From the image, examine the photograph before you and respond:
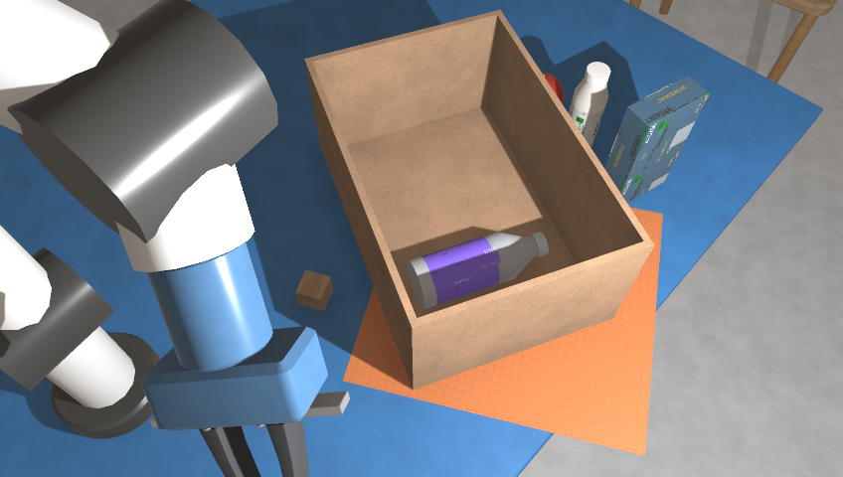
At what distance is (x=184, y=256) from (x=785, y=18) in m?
2.272

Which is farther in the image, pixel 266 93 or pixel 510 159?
pixel 510 159

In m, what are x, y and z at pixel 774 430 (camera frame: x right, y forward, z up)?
(0.741, 1.410, -0.403)

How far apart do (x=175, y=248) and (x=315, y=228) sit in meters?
0.553

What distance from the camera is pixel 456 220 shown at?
89.2 cm

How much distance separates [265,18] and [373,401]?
678mm

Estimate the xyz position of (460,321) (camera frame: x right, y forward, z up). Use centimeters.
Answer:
(3.8, 65.6, -8.1)

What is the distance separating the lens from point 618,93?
1020mm

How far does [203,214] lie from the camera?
33.8 centimetres

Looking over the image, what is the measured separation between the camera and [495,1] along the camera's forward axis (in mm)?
1132

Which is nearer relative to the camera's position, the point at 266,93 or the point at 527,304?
the point at 266,93

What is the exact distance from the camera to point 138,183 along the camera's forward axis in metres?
0.305

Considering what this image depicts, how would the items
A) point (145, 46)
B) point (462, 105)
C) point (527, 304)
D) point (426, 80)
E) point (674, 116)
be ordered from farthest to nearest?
point (462, 105) → point (426, 80) → point (674, 116) → point (527, 304) → point (145, 46)

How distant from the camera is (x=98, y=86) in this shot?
11.92 inches

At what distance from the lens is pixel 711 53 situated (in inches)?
42.04

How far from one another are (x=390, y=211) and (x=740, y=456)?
976mm

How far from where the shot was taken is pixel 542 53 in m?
1.066
